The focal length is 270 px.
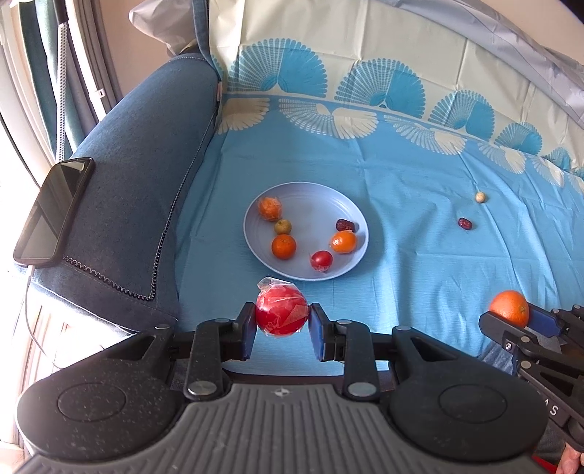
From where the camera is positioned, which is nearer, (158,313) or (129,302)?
(129,302)

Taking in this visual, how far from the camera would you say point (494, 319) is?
0.150 m

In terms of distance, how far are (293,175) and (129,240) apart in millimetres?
340

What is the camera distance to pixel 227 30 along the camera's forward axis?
0.525 m

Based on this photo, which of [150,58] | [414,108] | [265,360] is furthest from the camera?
[150,58]

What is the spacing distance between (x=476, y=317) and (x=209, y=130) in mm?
667

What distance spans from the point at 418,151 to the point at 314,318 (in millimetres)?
644

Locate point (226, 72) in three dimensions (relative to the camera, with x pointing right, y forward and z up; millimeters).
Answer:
(-150, 594, 447)

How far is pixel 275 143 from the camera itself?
23.14 inches

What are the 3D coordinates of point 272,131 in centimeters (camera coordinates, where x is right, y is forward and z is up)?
(-2.8, 61.9, 27.3)

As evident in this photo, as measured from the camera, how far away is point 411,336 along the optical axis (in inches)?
3.51

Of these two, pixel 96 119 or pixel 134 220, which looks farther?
pixel 96 119

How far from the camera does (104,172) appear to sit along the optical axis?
293mm

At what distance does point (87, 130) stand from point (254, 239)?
776 millimetres

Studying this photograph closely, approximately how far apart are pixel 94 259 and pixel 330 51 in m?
0.692

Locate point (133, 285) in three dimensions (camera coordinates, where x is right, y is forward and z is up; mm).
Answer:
(-176, 281, -49)

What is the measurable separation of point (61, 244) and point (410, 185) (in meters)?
0.614

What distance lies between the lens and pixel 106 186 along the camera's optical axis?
0.938ft

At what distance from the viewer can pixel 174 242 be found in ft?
1.321

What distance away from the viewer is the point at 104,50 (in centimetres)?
62.9

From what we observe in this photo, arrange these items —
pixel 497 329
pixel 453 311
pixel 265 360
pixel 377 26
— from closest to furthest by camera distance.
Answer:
pixel 497 329 < pixel 265 360 < pixel 453 311 < pixel 377 26

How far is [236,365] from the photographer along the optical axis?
1.065 ft

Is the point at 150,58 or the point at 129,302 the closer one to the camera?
the point at 129,302
